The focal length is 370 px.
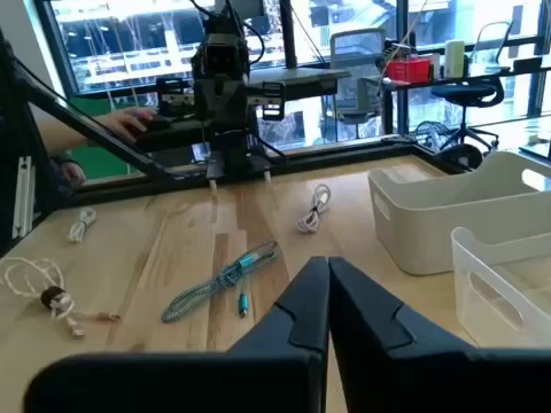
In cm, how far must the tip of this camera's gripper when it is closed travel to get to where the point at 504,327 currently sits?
24.5

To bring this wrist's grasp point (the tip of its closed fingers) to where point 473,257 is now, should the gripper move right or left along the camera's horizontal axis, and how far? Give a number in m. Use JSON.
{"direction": "right", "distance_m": 0.135}

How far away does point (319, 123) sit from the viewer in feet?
10.489

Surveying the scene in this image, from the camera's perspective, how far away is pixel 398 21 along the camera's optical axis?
123.46 inches

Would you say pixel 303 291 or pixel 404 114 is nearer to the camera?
pixel 303 291

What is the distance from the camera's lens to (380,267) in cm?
41.0

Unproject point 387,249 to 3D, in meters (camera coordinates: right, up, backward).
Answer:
(0.133, -0.051, -0.435)

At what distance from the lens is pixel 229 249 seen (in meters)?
0.498

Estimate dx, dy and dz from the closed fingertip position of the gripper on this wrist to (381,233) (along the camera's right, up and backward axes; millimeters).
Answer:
(114, -15, -342)

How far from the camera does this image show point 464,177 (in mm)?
475

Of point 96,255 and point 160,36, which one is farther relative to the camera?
point 160,36

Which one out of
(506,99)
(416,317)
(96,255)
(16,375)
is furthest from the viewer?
(506,99)

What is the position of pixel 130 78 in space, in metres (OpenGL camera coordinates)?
(-1.290, 1.142, -3.380)

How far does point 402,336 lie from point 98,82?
12.665ft

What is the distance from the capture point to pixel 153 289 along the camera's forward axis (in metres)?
0.432

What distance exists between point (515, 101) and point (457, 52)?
6.408 feet

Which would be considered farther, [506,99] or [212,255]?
[506,99]

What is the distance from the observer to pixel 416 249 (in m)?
0.369

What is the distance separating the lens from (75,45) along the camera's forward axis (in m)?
3.280

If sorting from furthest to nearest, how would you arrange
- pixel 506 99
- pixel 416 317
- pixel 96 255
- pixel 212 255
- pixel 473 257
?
1. pixel 506 99
2. pixel 96 255
3. pixel 212 255
4. pixel 473 257
5. pixel 416 317

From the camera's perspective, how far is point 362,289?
3.16 inches

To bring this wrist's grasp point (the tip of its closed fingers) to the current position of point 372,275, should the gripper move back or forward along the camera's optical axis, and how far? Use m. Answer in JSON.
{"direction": "forward", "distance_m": 0.290}

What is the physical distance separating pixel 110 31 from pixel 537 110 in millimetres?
4145

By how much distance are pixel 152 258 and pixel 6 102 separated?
1.282 feet

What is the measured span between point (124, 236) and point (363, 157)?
477 mm

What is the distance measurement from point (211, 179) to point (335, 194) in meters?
0.250

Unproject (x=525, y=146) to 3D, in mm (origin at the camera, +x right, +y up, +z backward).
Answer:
(2261, 546, -3216)
